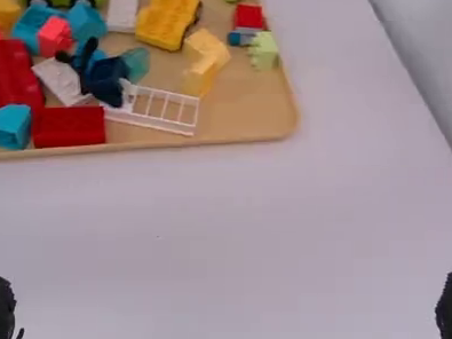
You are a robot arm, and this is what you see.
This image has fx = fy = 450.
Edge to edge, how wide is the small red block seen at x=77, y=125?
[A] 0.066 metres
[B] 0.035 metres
[B] 0.035 metres

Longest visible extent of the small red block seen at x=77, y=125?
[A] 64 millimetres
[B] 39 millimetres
[A] 64 millimetres

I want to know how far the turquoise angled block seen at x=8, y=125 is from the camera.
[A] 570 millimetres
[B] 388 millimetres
[B] 388 millimetres

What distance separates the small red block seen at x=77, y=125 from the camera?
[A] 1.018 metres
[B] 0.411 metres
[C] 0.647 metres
[B] 0.411 metres

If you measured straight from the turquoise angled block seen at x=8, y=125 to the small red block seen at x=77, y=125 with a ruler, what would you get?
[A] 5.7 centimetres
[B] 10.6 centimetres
[A] 5.7 centimetres

